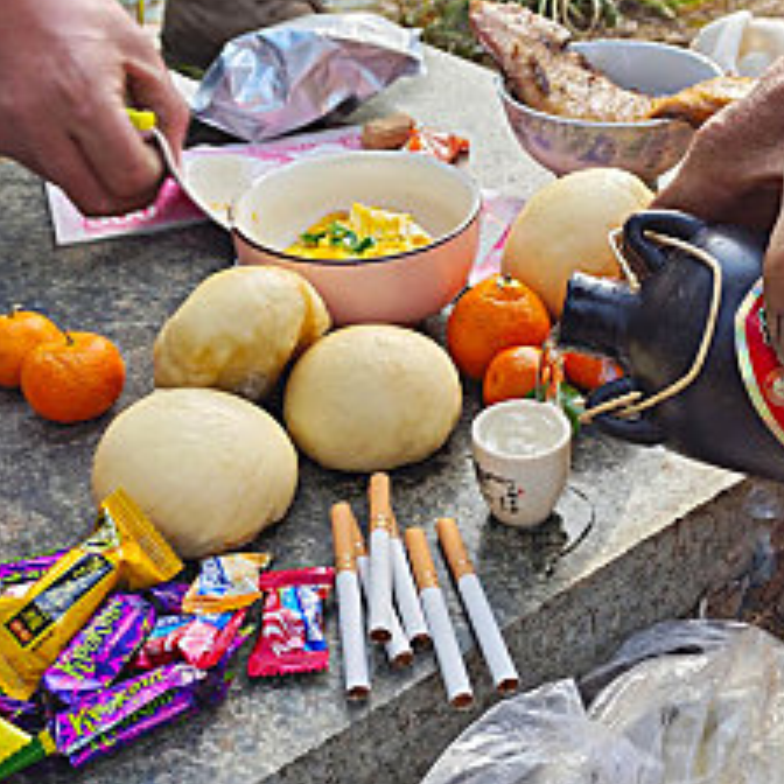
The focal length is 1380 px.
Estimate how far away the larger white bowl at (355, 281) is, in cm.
75.3
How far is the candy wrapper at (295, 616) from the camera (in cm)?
57.6
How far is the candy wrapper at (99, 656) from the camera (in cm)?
54.6
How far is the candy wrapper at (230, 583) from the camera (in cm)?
57.7
